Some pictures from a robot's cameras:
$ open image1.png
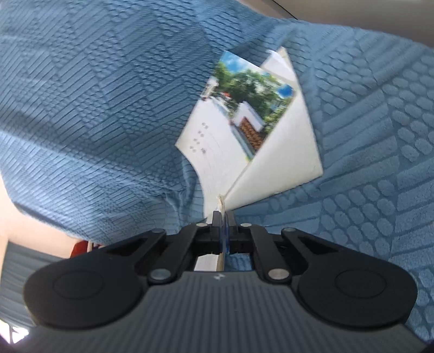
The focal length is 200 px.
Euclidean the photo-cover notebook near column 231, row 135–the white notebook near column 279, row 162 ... 9cm
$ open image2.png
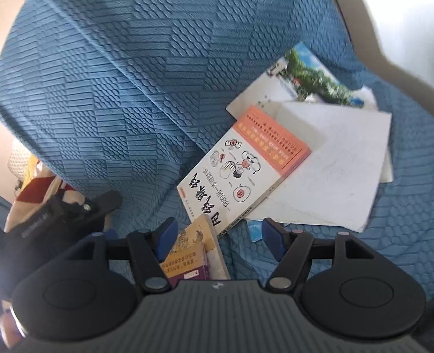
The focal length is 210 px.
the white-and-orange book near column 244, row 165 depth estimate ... 29cm
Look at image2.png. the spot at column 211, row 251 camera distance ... 27cm
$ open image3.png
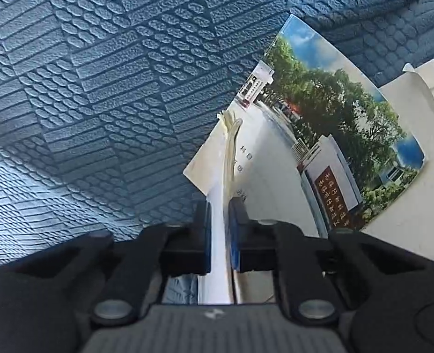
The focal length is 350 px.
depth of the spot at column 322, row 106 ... 21cm
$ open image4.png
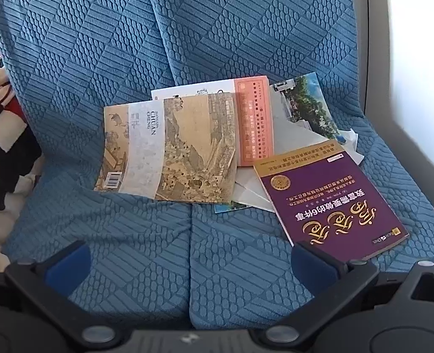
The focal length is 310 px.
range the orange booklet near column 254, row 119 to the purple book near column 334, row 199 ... 18cm
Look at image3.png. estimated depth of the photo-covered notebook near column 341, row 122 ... 20cm
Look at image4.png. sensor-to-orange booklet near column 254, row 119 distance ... 49cm
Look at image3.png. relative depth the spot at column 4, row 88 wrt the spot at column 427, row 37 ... 12cm
